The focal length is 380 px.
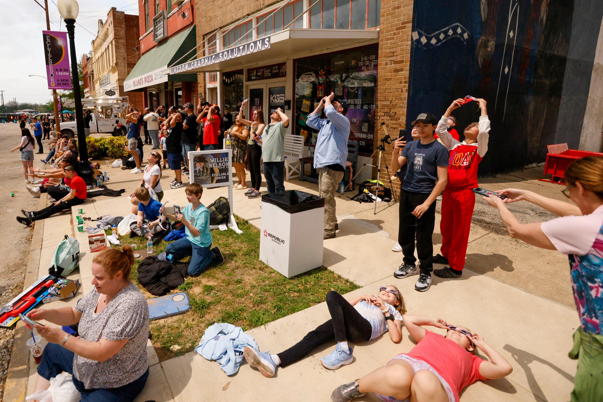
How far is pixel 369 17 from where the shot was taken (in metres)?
8.77

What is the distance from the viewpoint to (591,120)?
14.7 meters

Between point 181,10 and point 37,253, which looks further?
point 181,10

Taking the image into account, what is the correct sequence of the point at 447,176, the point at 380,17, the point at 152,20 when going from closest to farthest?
1. the point at 447,176
2. the point at 380,17
3. the point at 152,20

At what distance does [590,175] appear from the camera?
1956 millimetres

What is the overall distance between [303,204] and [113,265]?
98.4 inches

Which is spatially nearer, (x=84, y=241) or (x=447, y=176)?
(x=447, y=176)

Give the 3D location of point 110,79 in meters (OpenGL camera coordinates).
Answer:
(-20.58, 13.11, -40.56)

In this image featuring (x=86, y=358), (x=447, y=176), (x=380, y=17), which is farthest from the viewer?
(x=380, y=17)

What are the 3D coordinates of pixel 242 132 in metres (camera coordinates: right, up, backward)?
(-1.46, 1.71, -9.32)

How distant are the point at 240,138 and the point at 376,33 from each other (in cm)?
393

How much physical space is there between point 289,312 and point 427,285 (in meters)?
1.67

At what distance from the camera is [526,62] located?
10891mm

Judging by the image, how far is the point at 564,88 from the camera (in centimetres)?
1280

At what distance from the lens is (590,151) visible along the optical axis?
15.1 meters

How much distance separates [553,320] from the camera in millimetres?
3852

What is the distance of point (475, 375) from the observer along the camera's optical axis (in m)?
2.92

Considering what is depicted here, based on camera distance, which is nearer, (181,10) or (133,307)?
(133,307)

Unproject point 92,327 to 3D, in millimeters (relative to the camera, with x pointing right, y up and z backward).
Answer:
(-1429, -862, -2566)

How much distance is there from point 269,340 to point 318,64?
851cm

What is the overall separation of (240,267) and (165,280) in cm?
97

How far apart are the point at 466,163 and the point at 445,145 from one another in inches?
14.4

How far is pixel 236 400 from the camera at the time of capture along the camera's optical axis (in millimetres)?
2846
